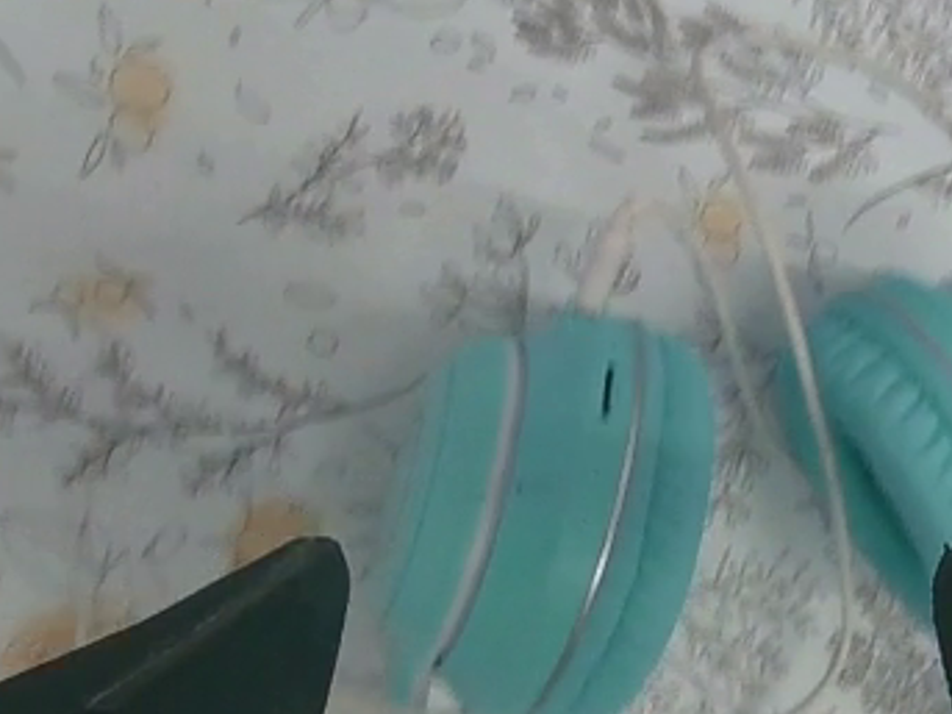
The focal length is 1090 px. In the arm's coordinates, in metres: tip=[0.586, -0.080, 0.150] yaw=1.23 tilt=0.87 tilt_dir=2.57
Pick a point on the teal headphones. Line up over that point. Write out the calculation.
Teal headphones: pixel (556, 487)
Where the gripper would land: (568, 526)
Gap right in the picture ≈ -0.003 m
Gap up in the picture ≈ 0.008 m
Picture right, in the arm's axes = (cos(yaw), sin(yaw)) = (cos(1.23), sin(1.23)) = (0.334, 0.942)
Picture up, in the arm's axes = (-sin(yaw), cos(yaw)) = (-0.942, 0.334)
Move = gap right · picture right + gap up · picture up = -0.003 · (0.334, 0.942) + 0.008 · (-0.942, 0.334) = (-0.009, 0.000) m
Target = tip + move = (0.586, -0.080) + (-0.009, 0.000) = (0.577, -0.080) m
Length of the move = √((-0.009)² + 0.000²) = 0.009 m
Lined up before moving (within 0.02 m)? 0.009 < 0.02, so yes
